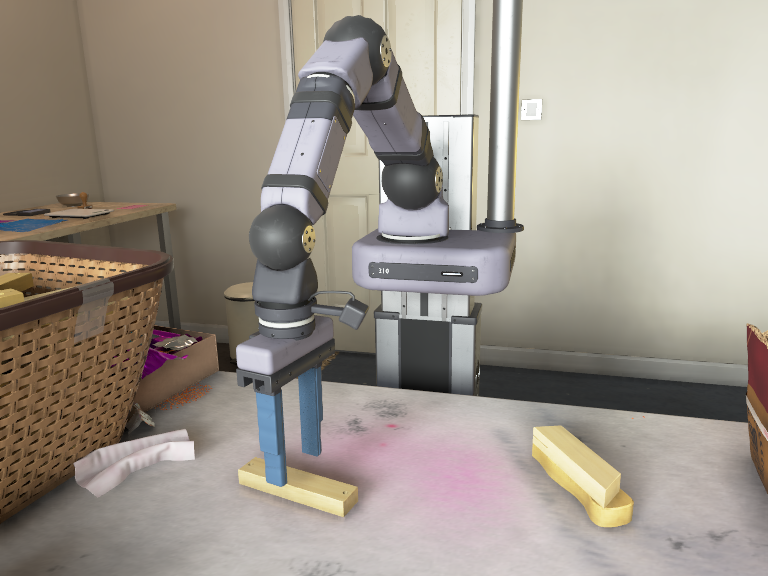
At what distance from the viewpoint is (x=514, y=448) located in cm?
83.0

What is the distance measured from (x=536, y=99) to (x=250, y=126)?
136.2cm

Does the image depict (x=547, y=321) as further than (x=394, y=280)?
Yes

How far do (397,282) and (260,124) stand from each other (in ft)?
7.052

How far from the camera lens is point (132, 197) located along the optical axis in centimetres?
320.5

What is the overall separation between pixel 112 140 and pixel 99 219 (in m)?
0.991

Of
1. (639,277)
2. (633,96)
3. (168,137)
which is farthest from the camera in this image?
(168,137)

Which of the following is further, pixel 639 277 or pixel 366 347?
pixel 366 347

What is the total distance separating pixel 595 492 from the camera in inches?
26.32

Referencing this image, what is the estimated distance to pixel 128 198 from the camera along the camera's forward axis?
3213 mm

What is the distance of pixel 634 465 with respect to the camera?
784mm

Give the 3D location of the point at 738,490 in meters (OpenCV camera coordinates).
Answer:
(0.433, 0.247, 0.727)

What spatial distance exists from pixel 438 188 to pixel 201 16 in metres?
2.338

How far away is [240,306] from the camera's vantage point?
9.384ft

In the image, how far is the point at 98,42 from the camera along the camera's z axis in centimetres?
302.2

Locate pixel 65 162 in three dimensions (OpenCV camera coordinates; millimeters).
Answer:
(-1593, -628, 2979)

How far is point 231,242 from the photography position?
3.119m

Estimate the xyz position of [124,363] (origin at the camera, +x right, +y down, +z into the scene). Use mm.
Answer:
(-352, 102, 808)

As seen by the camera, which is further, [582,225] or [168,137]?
[168,137]

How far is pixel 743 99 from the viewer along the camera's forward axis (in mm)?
2356

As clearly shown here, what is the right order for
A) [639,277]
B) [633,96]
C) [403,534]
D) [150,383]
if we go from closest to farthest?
[403,534], [150,383], [633,96], [639,277]

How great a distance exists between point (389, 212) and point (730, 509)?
679 mm

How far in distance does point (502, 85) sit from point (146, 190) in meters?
2.577
